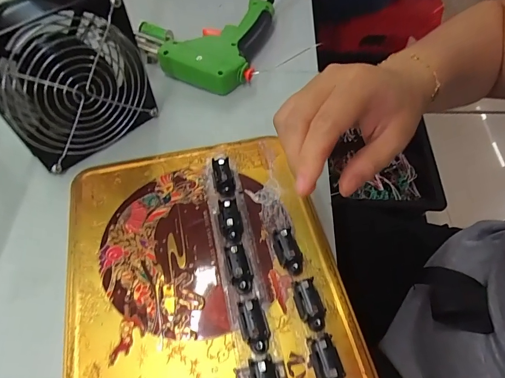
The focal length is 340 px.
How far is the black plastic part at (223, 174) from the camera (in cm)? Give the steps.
Endpoints: (220, 156), (227, 197)
Real span ≈ 3.4 cm
Apparent span = √((227 - 220)² + (197 - 156)²) = 42 px
Depth = focal length × real span / apparent span = 340 × 3.4 / 42 = 27.5 cm
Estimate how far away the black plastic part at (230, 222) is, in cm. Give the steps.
Endpoints: (226, 199), (233, 242)
Real span ≈ 3.4 cm
Apparent span = √((233 - 226)² + (242 - 199)²) = 44 px
Depth = focal length × real span / apparent span = 340 × 3.4 / 44 = 26.3 cm
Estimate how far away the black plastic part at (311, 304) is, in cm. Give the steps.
Endpoints: (299, 280), (320, 331)
Real span ≈ 3.7 cm
Apparent span = √((320 - 299)² + (331 - 280)²) = 55 px
Depth = focal length × real span / apparent span = 340 × 3.7 / 55 = 22.9 cm
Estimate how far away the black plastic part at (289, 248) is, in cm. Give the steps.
Endpoints: (277, 230), (298, 275)
Real span ≈ 3.6 cm
Apparent span = √((298 - 277)² + (275 - 230)²) = 50 px
Depth = focal length × real span / apparent span = 340 × 3.6 / 50 = 24.5 cm
